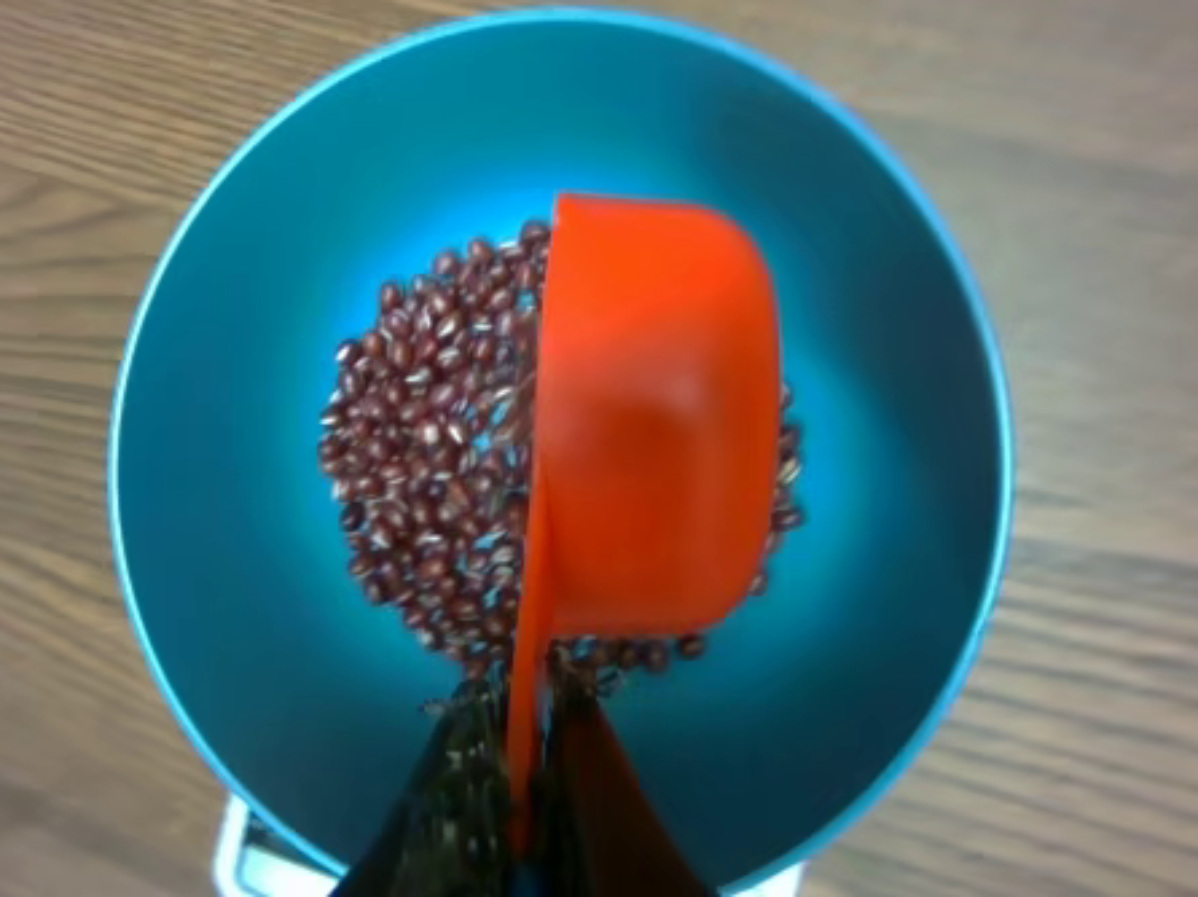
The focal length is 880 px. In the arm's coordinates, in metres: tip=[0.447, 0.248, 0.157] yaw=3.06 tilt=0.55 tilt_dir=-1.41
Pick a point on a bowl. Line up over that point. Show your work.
Bowl: at (519, 106)
Spot straight below the gripper: (629, 590)
Offset right in the image ≈ -0.018 m
Offset up in the image ≈ 0.109 m
Image right, in the arm's axes = (cos(yaw), sin(yaw)) = (cos(3.06), sin(3.06)) = (-0.997, 0.082)
Image up, in the arm's axes = (-sin(yaw), cos(yaw)) = (-0.082, -0.997)
Move = offset right × image right + offset up × image up = -0.018 × (-0.997, 0.082) + 0.109 × (-0.082, -0.997) = (0.009, -0.110) m
Goal = tip + move = (0.447, 0.248) + (0.009, -0.110) = (0.456, 0.138) m
Distance to move = √(0.009² + (-0.110)²) = 0.110 m
Lined up to begin with (within 0.02 m)? 0.110 ≥ 0.02, so no
